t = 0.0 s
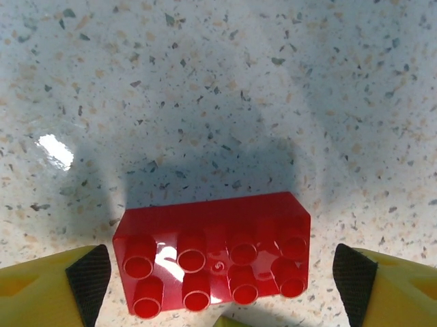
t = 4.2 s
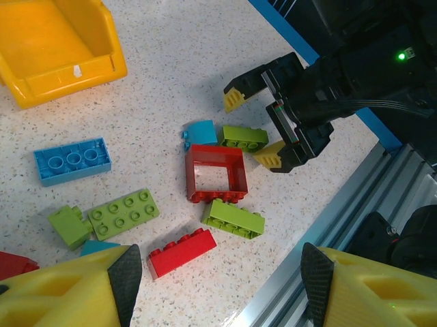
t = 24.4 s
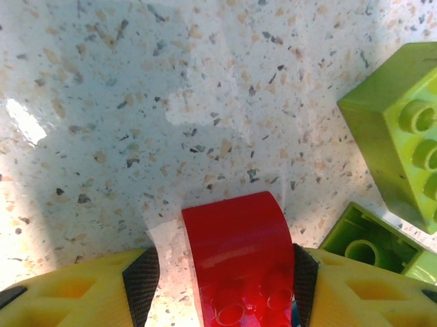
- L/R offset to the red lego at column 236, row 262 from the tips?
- right by 0.4 centimetres
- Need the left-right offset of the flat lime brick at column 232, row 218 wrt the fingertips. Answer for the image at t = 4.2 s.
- right by 1.1 centimetres
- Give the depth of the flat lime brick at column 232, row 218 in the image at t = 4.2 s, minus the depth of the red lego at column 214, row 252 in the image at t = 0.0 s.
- 19.7 centimetres
